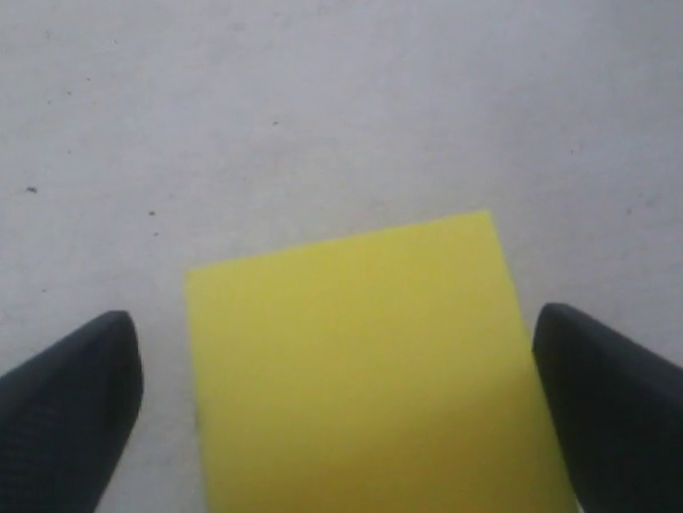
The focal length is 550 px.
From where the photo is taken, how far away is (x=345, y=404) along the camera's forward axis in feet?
0.323

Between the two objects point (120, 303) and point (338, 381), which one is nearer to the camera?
point (338, 381)

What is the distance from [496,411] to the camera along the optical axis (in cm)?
9.8

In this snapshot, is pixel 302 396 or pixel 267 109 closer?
pixel 302 396

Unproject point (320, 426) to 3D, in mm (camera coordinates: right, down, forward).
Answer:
(-4, 29, 98)

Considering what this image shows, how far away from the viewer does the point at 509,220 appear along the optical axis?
173 millimetres

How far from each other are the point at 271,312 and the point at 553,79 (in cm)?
13.8

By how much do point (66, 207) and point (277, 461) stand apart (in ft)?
0.400

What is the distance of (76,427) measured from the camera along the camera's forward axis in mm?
97

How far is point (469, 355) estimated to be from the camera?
0.331 ft

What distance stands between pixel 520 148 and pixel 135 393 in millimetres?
135

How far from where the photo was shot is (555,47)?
0.192 metres

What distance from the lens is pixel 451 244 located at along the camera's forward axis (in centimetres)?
10.7

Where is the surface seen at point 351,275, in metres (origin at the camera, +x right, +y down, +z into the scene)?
(0.002, 0.004, 0.105)

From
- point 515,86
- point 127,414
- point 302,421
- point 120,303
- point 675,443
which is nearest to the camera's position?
point 675,443

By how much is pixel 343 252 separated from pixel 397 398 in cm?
2.8

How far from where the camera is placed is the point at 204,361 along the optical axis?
3.99 inches
